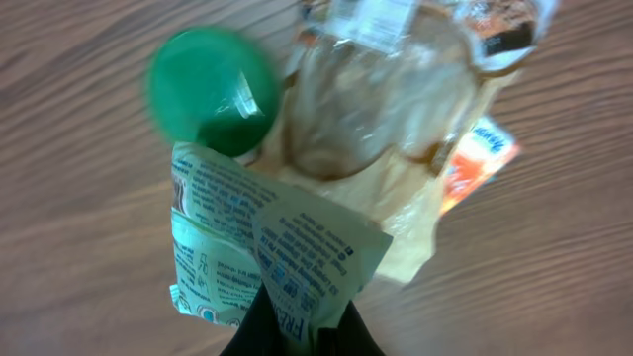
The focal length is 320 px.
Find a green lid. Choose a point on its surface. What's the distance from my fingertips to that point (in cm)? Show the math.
Where the fingertips would meet: pixel (312, 294), depth ≈ 9.5 cm
Green lid: pixel (214, 85), depth ≈ 15.2 cm
Ahead = object depth - fingertip depth = 15.2 - 9.5 = 5.7 cm
Right of the fingertips ≈ -4.7 cm
Down from the fingertips ≈ -7.8 cm
Distance = sqrt(ahead^2 + right^2 + down^2) = sqrt(5.7^2 + (-4.7)^2 + (-7.8)^2) = 10.7 cm
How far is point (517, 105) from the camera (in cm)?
24.5
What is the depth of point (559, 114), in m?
0.249
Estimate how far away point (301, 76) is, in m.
0.230
